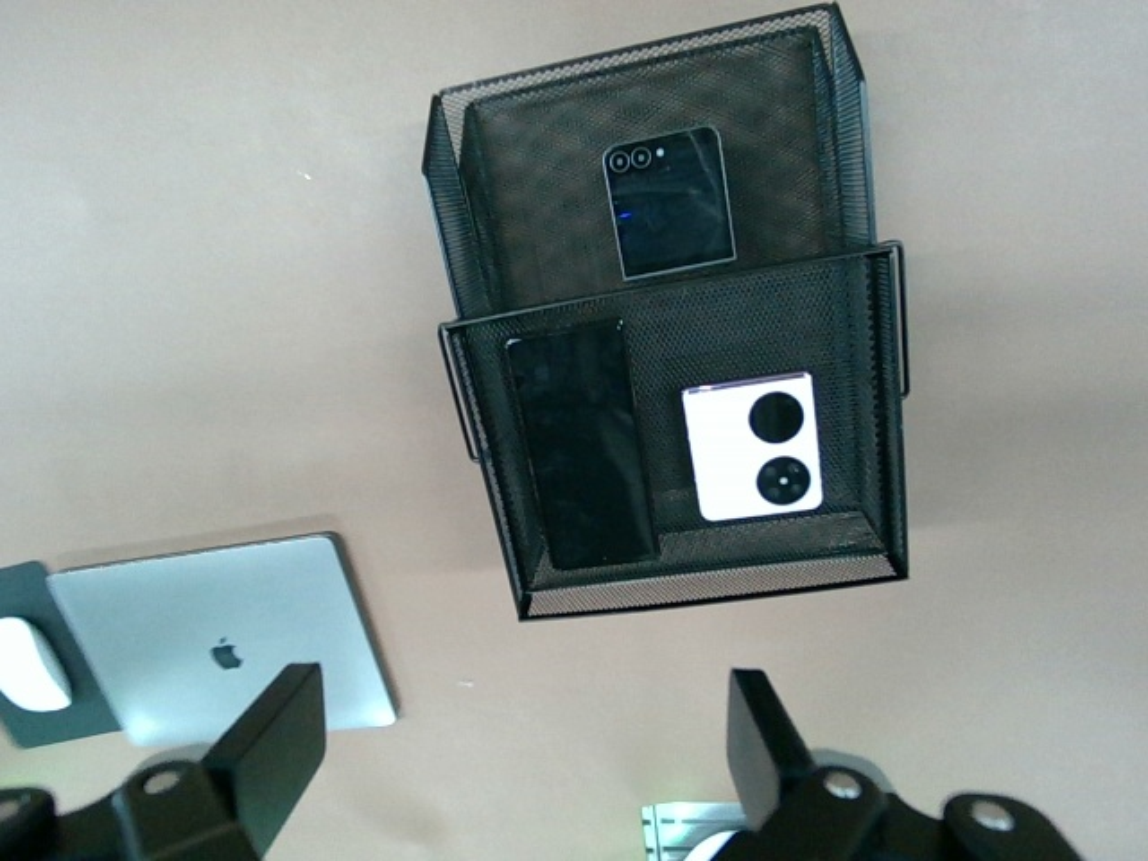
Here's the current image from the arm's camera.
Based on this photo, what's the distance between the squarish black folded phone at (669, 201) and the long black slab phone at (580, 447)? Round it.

Around 16 cm.

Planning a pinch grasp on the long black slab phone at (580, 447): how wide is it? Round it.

Somewhere near 7 cm.

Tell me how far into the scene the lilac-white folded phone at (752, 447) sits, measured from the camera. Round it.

About 41 cm.

